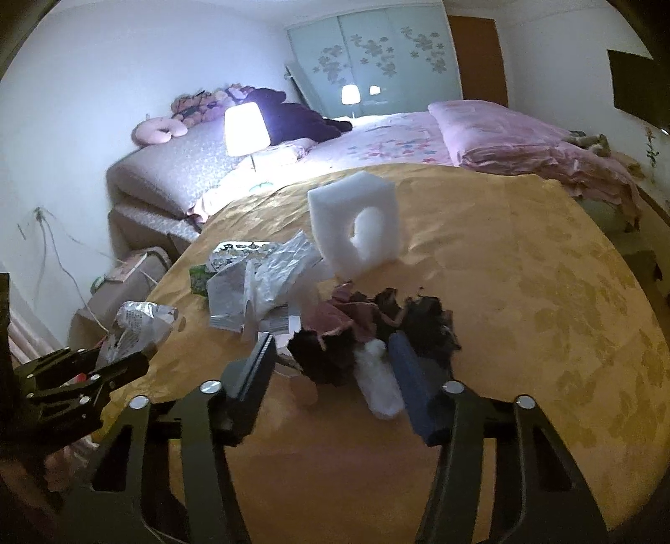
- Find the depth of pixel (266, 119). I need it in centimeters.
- From the lens, pixel (266, 119) is about 137.4 centimetres away.
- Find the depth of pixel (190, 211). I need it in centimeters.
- From the lens, pixel (190, 211) is about 97.6 centimetres away.
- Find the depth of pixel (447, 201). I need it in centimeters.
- From the lens, pixel (447, 201) is about 29.6 centimetres away.
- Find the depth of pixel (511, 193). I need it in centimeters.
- From the lens, pixel (511, 193) is about 28.5 centimetres away.
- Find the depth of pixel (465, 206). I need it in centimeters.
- From the lens, pixel (465, 206) is about 27.9 centimetres away.
